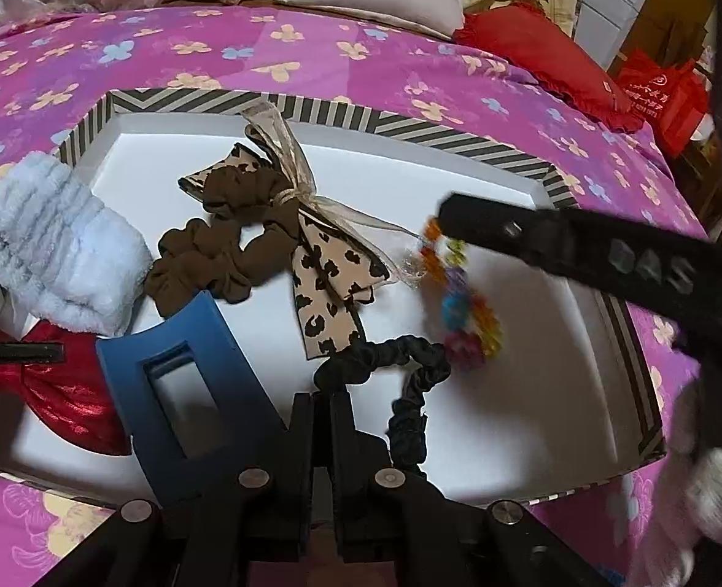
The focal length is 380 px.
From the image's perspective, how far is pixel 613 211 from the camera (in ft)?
1.125

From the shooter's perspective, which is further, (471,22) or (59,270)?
(471,22)

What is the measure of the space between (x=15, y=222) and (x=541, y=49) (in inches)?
31.51

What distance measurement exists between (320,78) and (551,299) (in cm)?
25.6

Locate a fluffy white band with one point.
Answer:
[53, 250]

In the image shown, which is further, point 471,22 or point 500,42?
point 471,22

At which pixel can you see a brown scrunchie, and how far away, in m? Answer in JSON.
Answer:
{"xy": [213, 256], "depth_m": 0.152}

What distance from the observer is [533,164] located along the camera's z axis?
262mm

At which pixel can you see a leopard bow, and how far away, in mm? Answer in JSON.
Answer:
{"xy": [323, 288], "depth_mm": 162}

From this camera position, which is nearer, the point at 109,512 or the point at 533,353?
the point at 109,512

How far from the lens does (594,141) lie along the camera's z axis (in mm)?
464

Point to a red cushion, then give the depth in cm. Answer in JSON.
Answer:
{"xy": [538, 53], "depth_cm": 55.2}

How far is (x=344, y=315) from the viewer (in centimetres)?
15.8

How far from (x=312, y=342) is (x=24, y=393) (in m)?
0.117

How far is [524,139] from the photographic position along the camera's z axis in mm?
361

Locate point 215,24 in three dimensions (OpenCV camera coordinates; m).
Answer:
(-0.174, -0.346, 0.365)

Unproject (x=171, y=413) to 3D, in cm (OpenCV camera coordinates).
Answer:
(-7.2, 4.6, 12.6)

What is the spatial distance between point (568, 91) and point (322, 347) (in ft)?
2.222

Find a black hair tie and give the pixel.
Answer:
(403, 373)

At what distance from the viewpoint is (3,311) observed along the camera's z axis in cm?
10.7

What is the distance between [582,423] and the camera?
0.589ft

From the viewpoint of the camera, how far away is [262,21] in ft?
1.289
